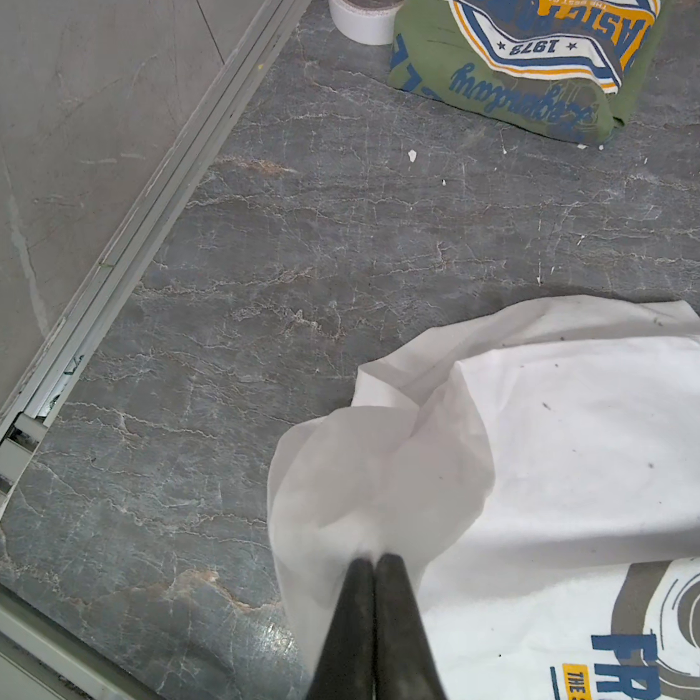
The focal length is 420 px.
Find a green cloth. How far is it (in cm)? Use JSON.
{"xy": [454, 31], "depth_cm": 30.5}
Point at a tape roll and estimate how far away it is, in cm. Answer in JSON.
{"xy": [371, 34], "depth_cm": 35.2}
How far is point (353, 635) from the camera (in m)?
0.07
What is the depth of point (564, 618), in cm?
20.7
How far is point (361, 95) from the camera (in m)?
0.35
